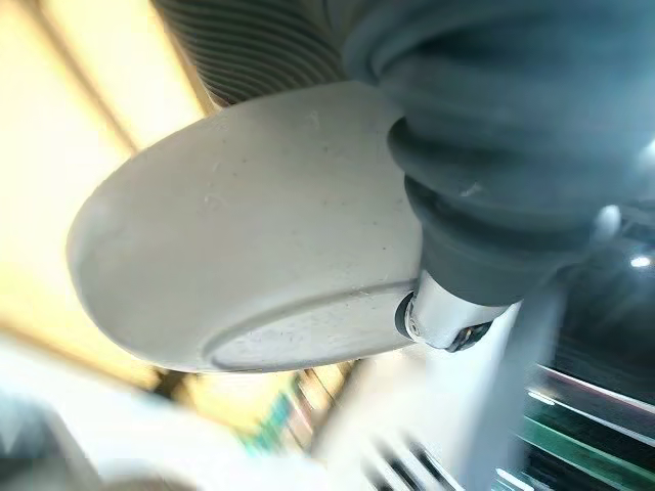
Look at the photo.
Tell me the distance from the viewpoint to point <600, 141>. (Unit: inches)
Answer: Approx. 2.5 inches
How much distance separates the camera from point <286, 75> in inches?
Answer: Approx. 4.8 inches
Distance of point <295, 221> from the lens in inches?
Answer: Approx. 4.2 inches
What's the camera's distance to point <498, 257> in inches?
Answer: Approx. 3.6 inches
